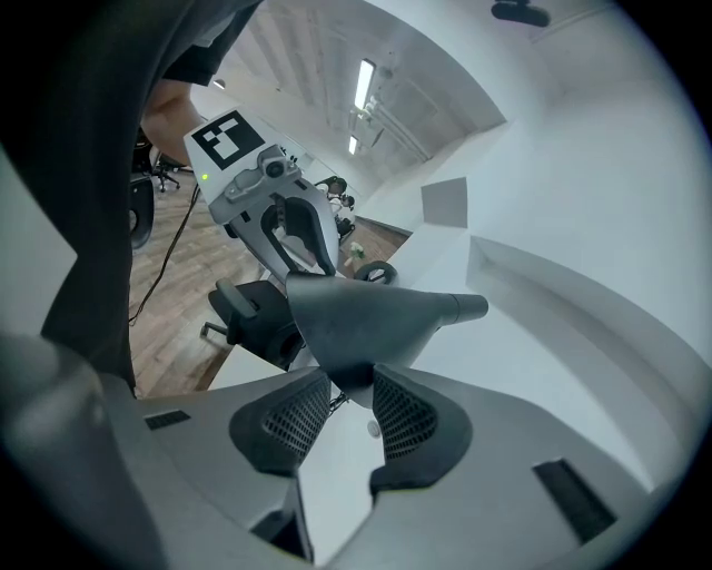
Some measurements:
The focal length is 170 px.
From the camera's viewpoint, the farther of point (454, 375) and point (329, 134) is point (329, 134).
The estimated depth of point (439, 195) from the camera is 71 centimetres.
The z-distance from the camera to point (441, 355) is 56 centimetres.
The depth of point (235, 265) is 170 centimetres.
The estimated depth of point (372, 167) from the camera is 511 centimetres.
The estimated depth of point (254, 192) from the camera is 13 centimetres.
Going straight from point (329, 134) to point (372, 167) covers 197 centimetres.
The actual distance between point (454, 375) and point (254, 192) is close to 67 centimetres.
